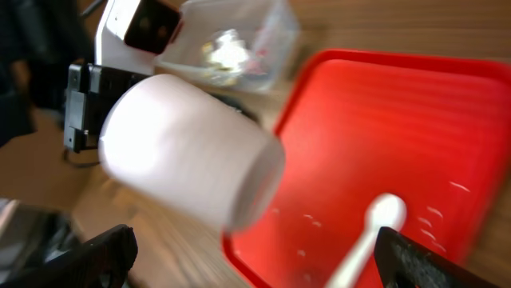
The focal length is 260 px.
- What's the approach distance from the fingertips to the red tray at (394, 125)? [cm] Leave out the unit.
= 26.9
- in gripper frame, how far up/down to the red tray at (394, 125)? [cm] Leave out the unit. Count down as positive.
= 5.6
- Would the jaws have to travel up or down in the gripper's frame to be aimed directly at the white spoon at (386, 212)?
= down
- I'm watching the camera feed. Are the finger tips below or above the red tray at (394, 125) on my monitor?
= below
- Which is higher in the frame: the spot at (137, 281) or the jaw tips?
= the jaw tips
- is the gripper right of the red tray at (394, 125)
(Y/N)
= N
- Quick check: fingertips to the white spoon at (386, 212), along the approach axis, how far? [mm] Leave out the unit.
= 188
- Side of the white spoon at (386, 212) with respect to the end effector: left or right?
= right
